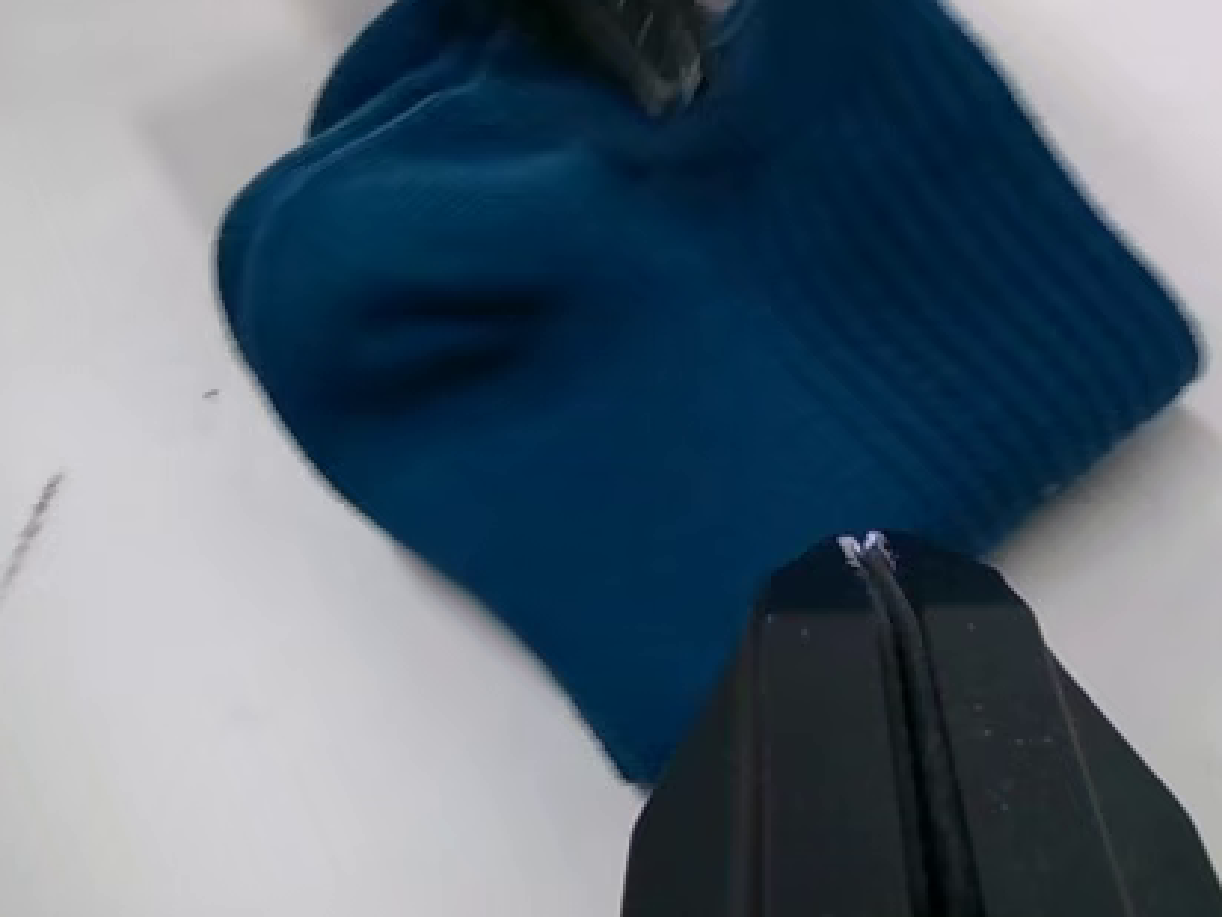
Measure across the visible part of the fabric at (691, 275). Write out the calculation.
True size ≈ 8.8 cm
Endpoints: (366, 511), (986, 63)
Apparent size = √((986 - 366)² + (511 - 63)²) = 765 px
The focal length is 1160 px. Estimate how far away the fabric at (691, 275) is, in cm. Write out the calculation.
Distance = focal length × true size / apparent size = 1160 × 8.8 / 765 = 13.3 cm
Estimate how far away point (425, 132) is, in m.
0.139
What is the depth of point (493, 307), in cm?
13.2
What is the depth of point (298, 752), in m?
0.127
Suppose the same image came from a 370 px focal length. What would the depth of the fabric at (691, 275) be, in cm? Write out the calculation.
Distance = focal length × true size / apparent size = 370 × 8.8 / 765 = 4.3 cm
